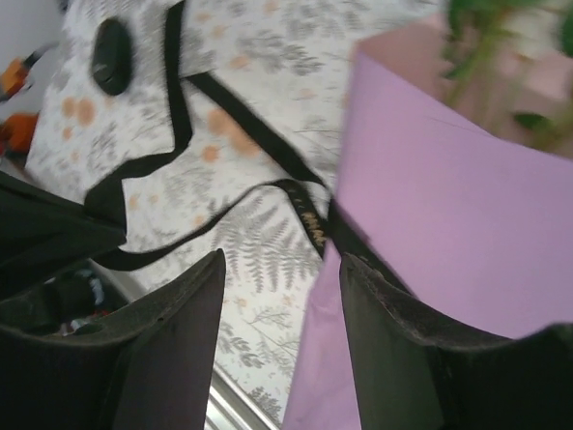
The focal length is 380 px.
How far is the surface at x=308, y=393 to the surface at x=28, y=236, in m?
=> 0.276 meters
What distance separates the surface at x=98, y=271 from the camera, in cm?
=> 55.3 centimeters
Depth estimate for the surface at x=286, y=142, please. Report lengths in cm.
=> 38.9 centimeters
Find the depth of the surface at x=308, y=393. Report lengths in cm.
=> 36.4 centimeters
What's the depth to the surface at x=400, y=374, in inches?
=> 2.8 inches
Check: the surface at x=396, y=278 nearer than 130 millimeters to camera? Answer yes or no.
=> no
